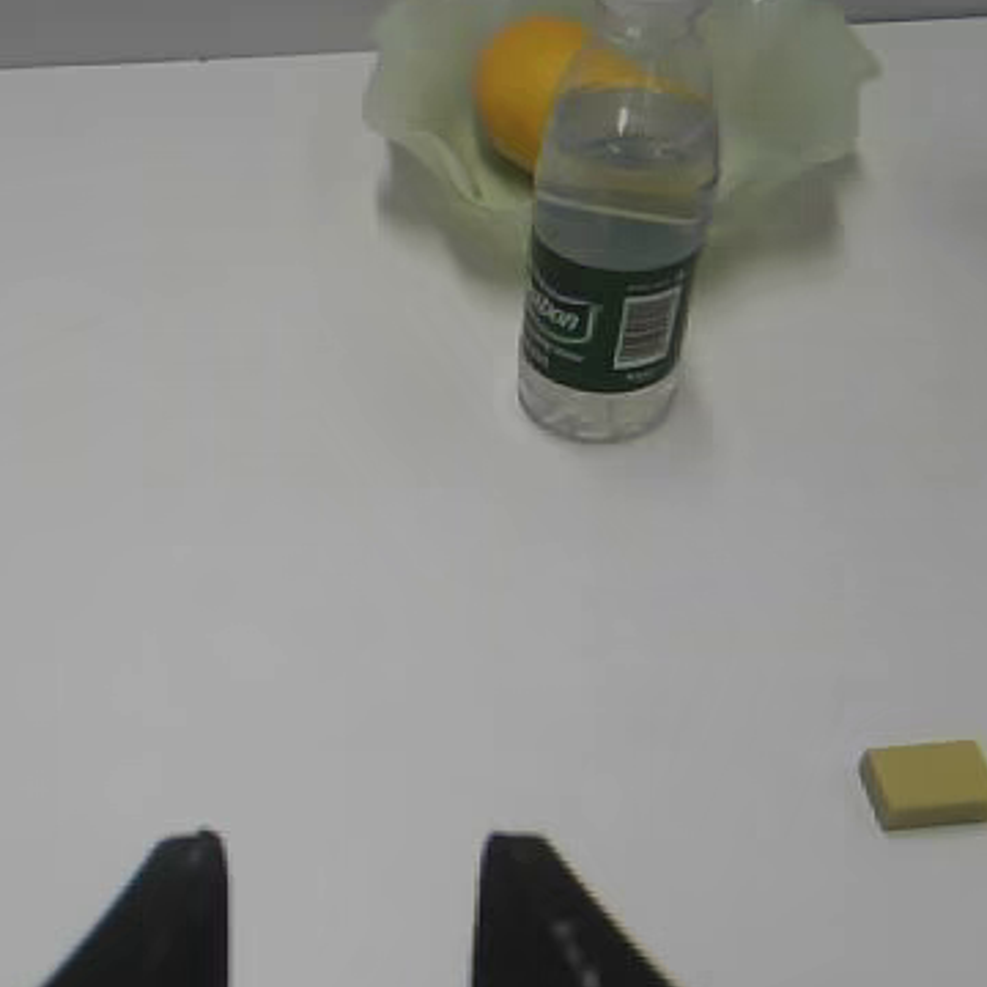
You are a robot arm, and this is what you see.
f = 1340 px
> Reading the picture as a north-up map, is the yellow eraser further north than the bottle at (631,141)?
no
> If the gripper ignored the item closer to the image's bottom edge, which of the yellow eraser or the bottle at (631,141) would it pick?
the bottle
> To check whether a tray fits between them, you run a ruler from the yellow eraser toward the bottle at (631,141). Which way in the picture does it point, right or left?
left
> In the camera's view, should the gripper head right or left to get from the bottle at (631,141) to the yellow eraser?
right
